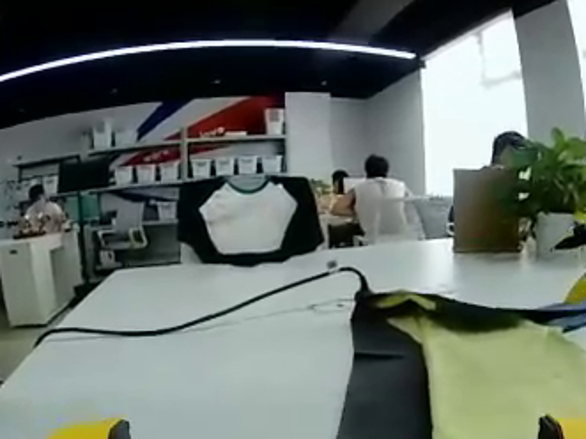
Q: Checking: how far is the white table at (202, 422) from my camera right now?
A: Maybe 27.6 centimetres.
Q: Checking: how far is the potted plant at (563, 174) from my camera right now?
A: Maybe 78.2 centimetres.
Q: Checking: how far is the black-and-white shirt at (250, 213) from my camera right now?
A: Maybe 122.9 centimetres.
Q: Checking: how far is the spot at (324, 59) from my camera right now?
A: Maybe 470.1 centimetres.
